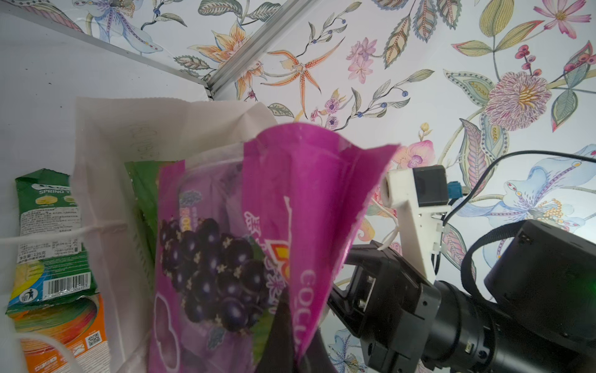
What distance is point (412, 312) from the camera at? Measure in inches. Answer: 5.5 inches
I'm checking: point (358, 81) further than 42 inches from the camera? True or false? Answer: False
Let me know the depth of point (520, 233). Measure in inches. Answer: 6.2 inches
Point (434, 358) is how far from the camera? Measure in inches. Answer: 6.3 inches
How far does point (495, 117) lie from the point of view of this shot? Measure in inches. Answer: 16.4 inches
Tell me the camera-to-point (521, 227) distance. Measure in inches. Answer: 6.4 inches
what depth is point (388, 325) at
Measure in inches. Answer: 6.0 inches
